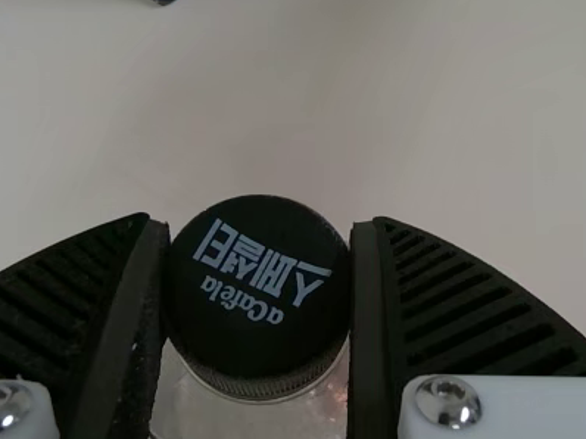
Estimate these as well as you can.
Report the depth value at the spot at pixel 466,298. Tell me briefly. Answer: 9.6 centimeters.
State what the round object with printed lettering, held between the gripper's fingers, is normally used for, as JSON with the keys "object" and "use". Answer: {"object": "bottle cap", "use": "closing and sealing a bottle"}
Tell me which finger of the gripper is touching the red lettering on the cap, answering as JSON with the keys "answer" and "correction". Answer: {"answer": null, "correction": "The lettering on the cap is white, not red, and it is on the top face, where neither finger is touching it."}
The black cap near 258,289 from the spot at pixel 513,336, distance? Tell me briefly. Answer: Estimated: 4.9 centimeters.
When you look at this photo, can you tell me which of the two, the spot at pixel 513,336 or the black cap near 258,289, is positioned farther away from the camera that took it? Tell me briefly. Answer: Looks like the black cap near 258,289.
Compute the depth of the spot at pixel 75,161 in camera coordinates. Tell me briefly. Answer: About 36.7 centimeters from the camera.
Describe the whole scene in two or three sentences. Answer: A gripper with two black ribbed fingers holds a bottle with a black screw cap, seen from above. The cap has white lettering that appears upside down, and the part of the bottle below it looks clear and shiny. Behind it is a plain, pale surface, with a small dark object just visible at the top edge.
